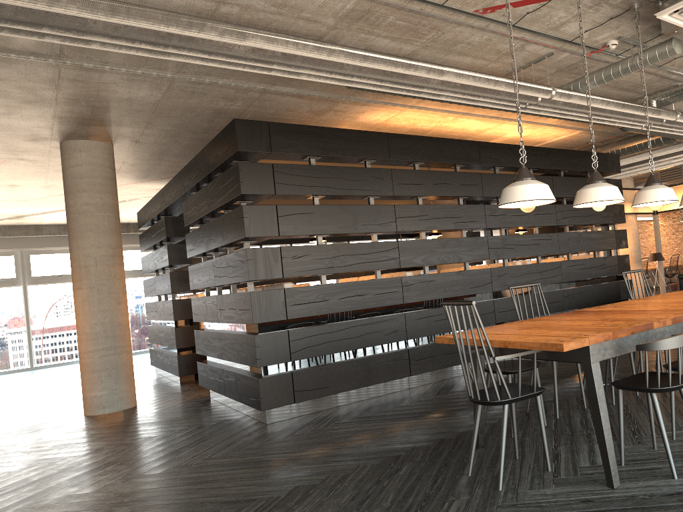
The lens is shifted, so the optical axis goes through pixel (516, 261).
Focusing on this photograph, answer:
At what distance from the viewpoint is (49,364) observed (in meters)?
12.2

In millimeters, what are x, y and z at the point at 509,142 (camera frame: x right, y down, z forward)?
(-122, -1836, 8538)

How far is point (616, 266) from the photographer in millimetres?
8282

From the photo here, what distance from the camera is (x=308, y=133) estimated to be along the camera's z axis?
535cm

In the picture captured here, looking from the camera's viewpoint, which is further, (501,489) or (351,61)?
(351,61)

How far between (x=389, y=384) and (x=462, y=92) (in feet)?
9.99

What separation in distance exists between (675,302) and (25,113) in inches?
244

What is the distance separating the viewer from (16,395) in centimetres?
837

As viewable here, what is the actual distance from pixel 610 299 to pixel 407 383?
345cm

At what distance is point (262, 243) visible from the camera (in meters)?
10.5

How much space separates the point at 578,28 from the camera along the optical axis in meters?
4.60

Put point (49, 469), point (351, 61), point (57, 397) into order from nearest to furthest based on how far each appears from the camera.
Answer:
point (351, 61)
point (49, 469)
point (57, 397)

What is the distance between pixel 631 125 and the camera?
666 cm

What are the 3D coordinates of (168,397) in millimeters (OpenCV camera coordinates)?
(-4314, 1684, 6865)

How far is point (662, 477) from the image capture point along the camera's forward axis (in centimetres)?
293

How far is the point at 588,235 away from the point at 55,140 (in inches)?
255

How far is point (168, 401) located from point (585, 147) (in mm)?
7054

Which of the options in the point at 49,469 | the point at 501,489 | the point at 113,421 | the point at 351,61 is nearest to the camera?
the point at 501,489

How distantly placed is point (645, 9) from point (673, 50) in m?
0.46

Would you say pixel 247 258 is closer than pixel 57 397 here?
Yes

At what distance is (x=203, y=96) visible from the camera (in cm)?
528

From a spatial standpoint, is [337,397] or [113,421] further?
[113,421]

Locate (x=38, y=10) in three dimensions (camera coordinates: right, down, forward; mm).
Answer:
(-2471, -1294, 2856)
